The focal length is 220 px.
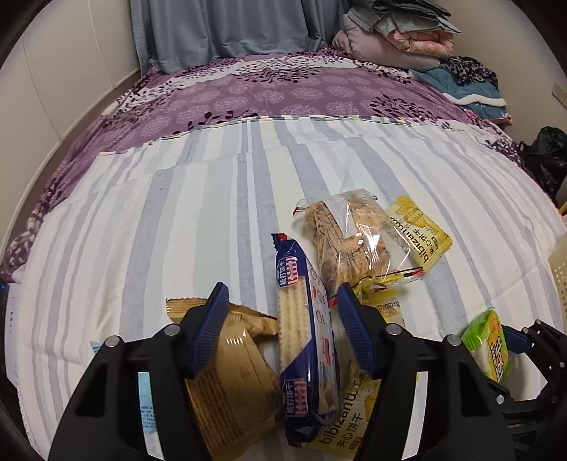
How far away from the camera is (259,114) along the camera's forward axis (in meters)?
0.47

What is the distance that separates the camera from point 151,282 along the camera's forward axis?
0.561ft

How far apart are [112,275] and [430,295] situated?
303mm

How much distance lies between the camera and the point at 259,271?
0.17 meters

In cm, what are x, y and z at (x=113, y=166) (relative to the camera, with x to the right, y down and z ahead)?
(-38.7, -15.1, 37.6)

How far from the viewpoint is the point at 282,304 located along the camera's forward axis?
112 mm

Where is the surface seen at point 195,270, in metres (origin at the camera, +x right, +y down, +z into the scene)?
(-0.075, 0.033, 0.177)

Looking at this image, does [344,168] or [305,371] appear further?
[344,168]

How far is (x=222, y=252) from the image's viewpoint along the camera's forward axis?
187 millimetres

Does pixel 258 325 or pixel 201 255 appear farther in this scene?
pixel 201 255

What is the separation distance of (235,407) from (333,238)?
0.12 meters

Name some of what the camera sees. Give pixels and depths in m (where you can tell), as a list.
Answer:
- gold wafer pack (230, 382): 0.082 m
- blue cracker pack (304, 336): 0.095 m
- blue curtain (230, 28)
- purple patterned bedspread (276, 95): 0.541 m
- striped sheet (177, 212): 0.221 m
- pale perforated basket (561, 273)

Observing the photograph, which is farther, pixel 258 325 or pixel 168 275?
pixel 168 275

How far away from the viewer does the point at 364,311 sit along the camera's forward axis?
0.08 metres

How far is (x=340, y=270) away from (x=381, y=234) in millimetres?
42

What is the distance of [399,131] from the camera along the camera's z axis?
1.410 feet

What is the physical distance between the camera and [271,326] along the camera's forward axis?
4.38 inches

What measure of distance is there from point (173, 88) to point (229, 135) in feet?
1.94
